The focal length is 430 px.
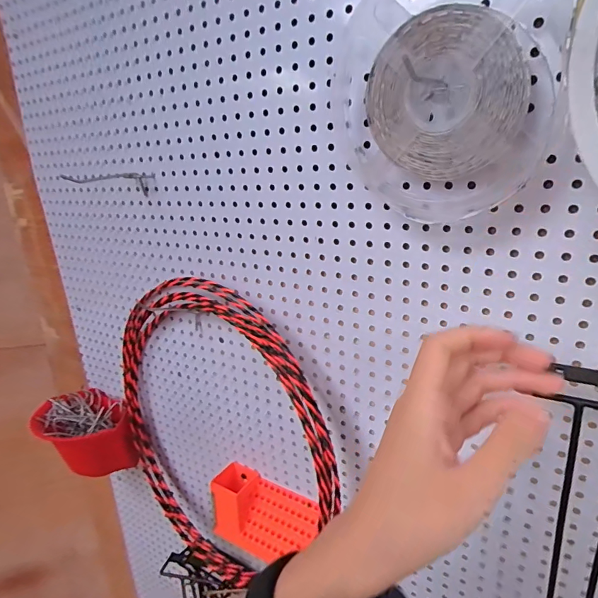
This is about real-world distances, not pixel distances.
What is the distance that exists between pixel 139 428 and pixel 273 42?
53.3cm

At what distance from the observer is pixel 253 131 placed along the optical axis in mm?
395

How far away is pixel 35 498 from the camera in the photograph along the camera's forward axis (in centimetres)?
89.3

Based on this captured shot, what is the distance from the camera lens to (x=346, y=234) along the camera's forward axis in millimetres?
379

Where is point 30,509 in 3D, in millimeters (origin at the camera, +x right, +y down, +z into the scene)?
(-557, 437, 896)

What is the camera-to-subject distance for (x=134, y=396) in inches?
24.42

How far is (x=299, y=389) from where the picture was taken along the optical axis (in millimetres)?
412

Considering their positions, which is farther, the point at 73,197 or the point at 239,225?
the point at 73,197

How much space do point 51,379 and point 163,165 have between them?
0.540m

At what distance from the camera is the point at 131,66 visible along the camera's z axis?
0.452 meters

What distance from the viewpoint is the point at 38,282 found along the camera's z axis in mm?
712

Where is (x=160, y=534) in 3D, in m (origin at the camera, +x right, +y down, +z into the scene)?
(-0.235, 0.401, 0.736)

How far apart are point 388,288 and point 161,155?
0.281 metres

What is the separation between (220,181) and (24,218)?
1.239ft

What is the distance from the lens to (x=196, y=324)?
1.722 feet

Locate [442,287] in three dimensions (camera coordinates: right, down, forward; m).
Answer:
(0.116, -0.009, 0.350)

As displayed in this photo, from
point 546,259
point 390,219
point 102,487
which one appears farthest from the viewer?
point 102,487

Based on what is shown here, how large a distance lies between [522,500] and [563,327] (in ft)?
0.532

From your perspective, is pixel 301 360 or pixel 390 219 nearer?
pixel 390 219

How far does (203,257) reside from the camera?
484 mm

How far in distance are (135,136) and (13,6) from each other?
26.8 centimetres

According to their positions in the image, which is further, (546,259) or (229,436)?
(229,436)

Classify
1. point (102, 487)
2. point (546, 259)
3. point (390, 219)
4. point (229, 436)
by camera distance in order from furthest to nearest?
point (102, 487) → point (229, 436) → point (390, 219) → point (546, 259)
